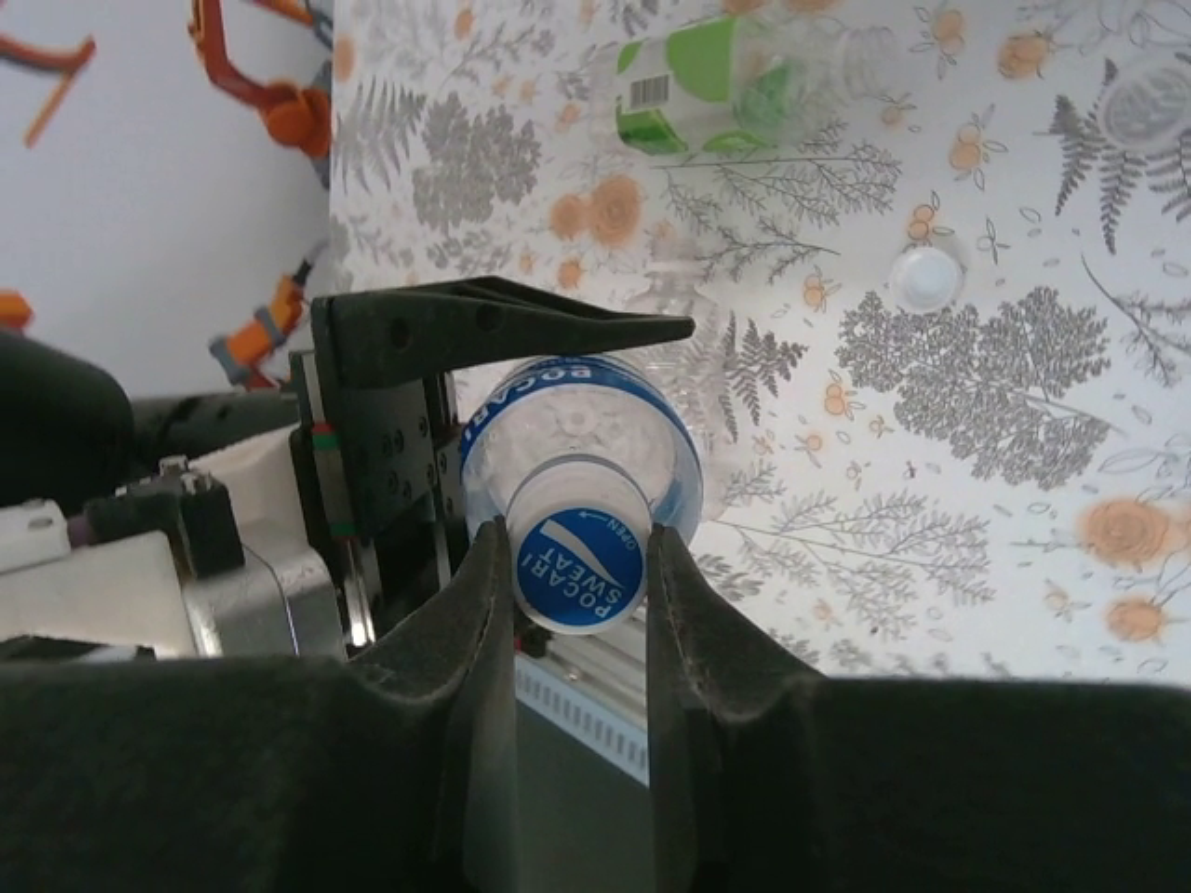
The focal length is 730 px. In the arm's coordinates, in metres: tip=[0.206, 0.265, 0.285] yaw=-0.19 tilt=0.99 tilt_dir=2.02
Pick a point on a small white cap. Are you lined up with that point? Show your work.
Small white cap: at (923, 278)
Spot straight below the gripper: (590, 537)
Offset right in the image ≈ -0.030 m (measured parallel to the ground, though from here the point appears right of the landing spot)
Offset up in the image ≈ 0.072 m
Image right, in the arm's axes = (cos(yaw), sin(yaw)) = (cos(-0.19), sin(-0.19)) = (0.982, -0.189)
Image up, in the arm's axes = (-sin(yaw), cos(yaw)) = (0.189, 0.982)
Move = offset right * image right + offset up * image up = -0.030 * (0.982, -0.189) + 0.072 * (0.189, 0.982) = (-0.016, 0.076) m
Goal = tip + move = (0.206, 0.265) + (-0.016, 0.076) = (0.190, 0.341) m
Length of the move = sqrt((-0.016)^2 + 0.076^2) = 0.078 m
Lined up (within 0.02 m)? 0.078 >= 0.02, so no
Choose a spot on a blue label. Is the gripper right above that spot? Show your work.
Blue label: at (581, 562)
Spot straight below the gripper: (590, 537)
Offset right in the image ≈ 0.006 m
Offset up in the image ≈ -0.003 m
Image right, in the arm's axes = (cos(yaw), sin(yaw)) = (cos(-0.19), sin(-0.19)) = (0.982, -0.189)
Image up, in the arm's axes = (-sin(yaw), cos(yaw)) = (0.189, 0.982)
Move = offset right * image right + offset up * image up = 0.006 * (0.982, -0.189) + (-0.003) * (0.189, 0.982) = (0.005, -0.004) m
Goal = tip + move = (0.206, 0.265) + (0.005, -0.004) = (0.211, 0.261) m
Length of the move = sqrt(0.005^2 + (-0.004)^2) = 0.006 m
Lined up (within 0.02 m)? 0.006 < 0.02, so yes
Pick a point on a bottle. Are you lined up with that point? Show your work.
Bottle: at (763, 79)
Spot straight below the gripper: (590, 537)
Offset right in the image ≈ -0.101 m (measured parallel to the ground, though from here the point appears right of the landing spot)
Offset up in the image ≈ 0.171 m
Image right, in the arm's axes = (cos(yaw), sin(yaw)) = (cos(-0.19), sin(-0.19)) = (0.982, -0.189)
Image up, in the arm's axes = (-sin(yaw), cos(yaw)) = (0.189, 0.982)
Move = offset right * image right + offset up * image up = -0.101 * (0.982, -0.189) + 0.171 * (0.189, 0.982) = (-0.067, 0.187) m
Goal = tip + move = (0.206, 0.265) + (-0.067, 0.187) = (0.139, 0.452) m
Length of the move = sqrt((-0.067)^2 + 0.187^2) = 0.199 m
Lined up (within 0.02 m)? 0.199 >= 0.02, so no
